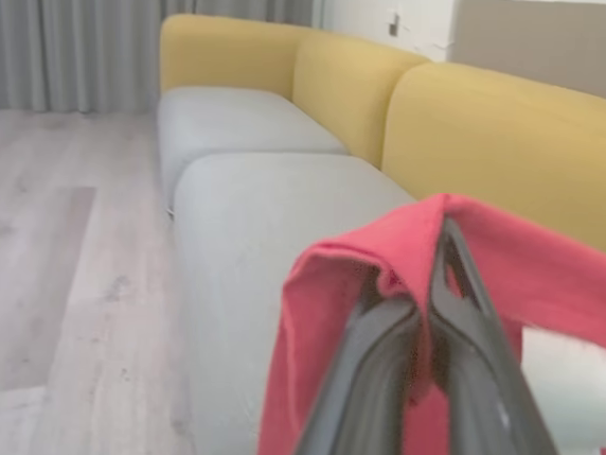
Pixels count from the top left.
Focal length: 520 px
(1) What's the camera depth reading for the spot at (53, 360)?
Solution: 126 centimetres
(2) From where this photo was taken, how far away is the spot at (148, 403)?
Solution: 114 centimetres
(3) Tell me the distance from the camera to the spot at (526, 74).
Solution: 139 centimetres
(4) Tell me the distance from the viewpoint to the spot at (25, 255).
Solution: 170 centimetres
(5) Are the camera and the spot at (331, 110) more than 97 centimetres apart? (Y/N)
Solution: Y
(6) Find the distance between the spot at (100, 118) and the camera.
Solution: 329 centimetres
(7) How far does the spot at (431, 10) lie from the point of view of this shot?
Solution: 189 centimetres
